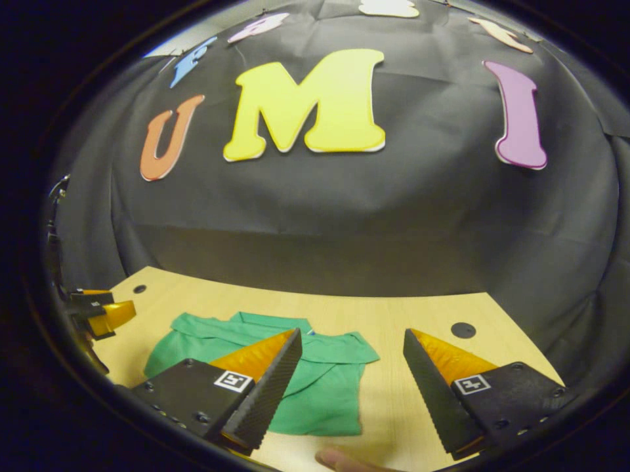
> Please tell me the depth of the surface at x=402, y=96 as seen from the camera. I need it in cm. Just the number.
28.3
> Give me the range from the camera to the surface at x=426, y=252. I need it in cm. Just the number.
36.6
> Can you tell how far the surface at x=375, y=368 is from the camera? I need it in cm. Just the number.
25.2
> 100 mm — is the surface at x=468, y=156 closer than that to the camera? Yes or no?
No.
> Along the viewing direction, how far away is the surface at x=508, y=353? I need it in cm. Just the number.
19.0
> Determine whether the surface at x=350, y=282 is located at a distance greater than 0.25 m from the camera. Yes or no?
Yes.
